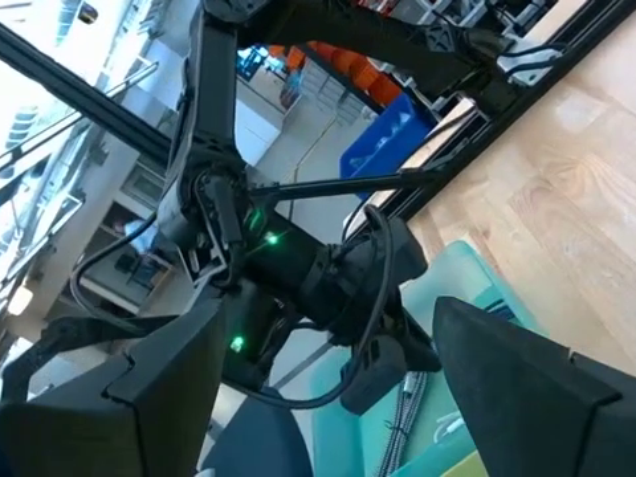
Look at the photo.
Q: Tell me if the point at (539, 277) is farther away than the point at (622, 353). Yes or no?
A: yes
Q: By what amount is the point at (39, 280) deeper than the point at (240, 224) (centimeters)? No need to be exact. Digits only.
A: 430
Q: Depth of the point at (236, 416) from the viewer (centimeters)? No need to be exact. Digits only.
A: 146
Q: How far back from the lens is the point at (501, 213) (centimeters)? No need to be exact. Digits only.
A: 53
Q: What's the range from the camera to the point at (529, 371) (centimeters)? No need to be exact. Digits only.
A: 7
